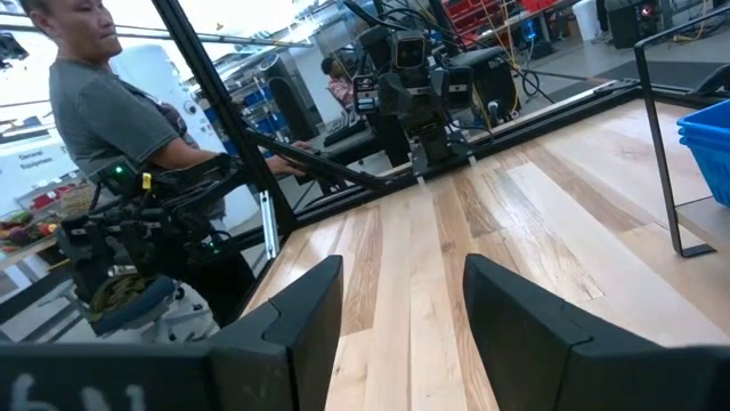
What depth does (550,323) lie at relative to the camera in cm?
6.6

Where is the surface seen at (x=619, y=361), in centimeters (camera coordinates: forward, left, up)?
(4.8, -3.3, -2.0)

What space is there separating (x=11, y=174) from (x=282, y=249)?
3.44m

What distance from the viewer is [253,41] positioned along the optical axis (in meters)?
4.30

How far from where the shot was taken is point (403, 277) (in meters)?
0.47

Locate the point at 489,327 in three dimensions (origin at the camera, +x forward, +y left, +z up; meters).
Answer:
(0.088, -0.029, -0.028)

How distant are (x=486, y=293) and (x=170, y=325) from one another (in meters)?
2.71

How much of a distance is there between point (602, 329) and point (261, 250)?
2.652 ft

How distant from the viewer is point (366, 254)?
0.58m

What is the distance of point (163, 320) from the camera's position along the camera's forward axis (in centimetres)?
235.3

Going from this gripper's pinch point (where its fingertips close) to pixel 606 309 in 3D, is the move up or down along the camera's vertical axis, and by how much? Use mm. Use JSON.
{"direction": "down", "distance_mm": 64}

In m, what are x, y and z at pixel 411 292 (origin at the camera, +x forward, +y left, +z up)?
(0.438, -0.050, -0.099)

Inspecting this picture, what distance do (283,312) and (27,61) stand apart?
4394mm

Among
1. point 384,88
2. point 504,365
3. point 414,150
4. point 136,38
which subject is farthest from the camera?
point 136,38

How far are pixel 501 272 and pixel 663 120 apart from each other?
62.6 cm

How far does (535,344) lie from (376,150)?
1.18 metres

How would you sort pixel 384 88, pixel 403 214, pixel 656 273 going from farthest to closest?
pixel 403 214, pixel 384 88, pixel 656 273

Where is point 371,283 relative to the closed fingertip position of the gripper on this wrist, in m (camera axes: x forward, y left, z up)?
(0.385, 0.007, -0.082)

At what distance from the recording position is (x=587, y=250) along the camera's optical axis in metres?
0.37

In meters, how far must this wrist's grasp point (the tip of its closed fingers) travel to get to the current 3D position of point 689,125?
0.27

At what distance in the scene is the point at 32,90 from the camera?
3.15 meters

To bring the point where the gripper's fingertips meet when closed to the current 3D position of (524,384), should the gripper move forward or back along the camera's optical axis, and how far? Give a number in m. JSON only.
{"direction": "back", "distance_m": 0.037}

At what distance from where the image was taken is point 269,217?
779 millimetres

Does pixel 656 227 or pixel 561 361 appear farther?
pixel 656 227

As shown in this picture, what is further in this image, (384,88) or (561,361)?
(384,88)

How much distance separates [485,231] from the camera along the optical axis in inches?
19.16
